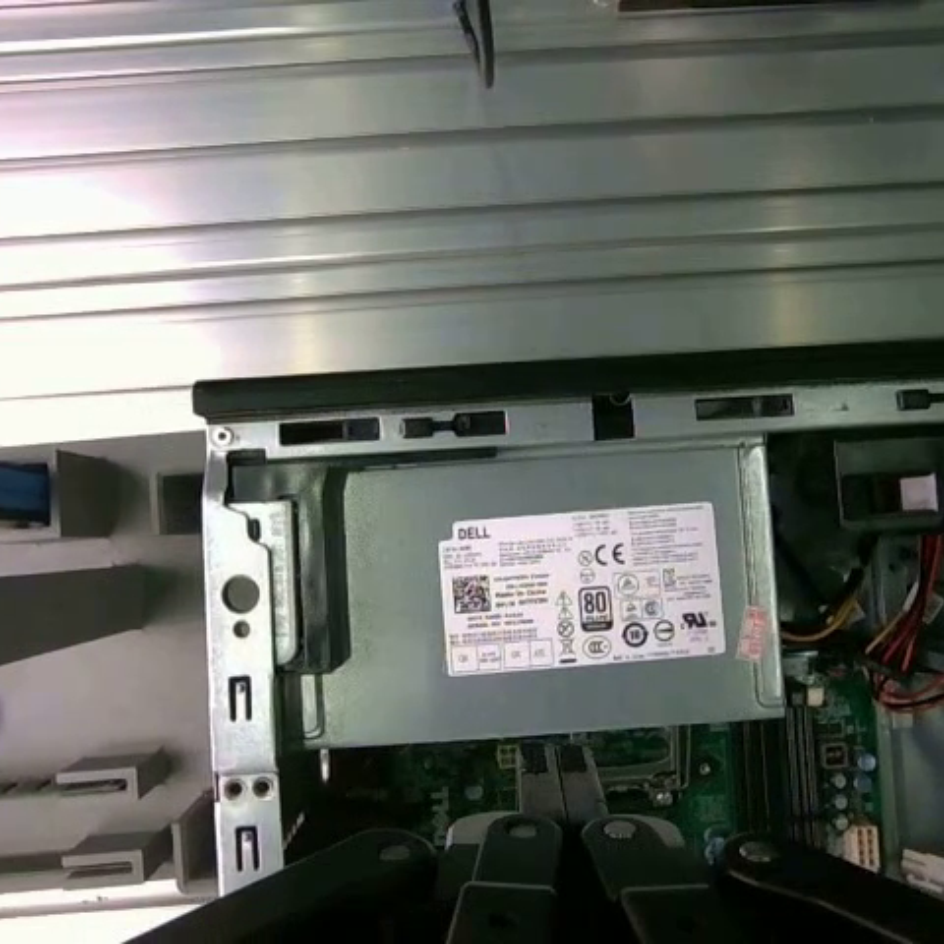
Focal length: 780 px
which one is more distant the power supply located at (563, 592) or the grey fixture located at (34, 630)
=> The grey fixture, it's more distant.
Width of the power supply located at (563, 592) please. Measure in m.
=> Around 0.075 m across.
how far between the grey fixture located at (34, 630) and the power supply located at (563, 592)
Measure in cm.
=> They're about 19.0 cm apart.
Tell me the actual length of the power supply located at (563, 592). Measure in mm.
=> It comes to about 118 mm.
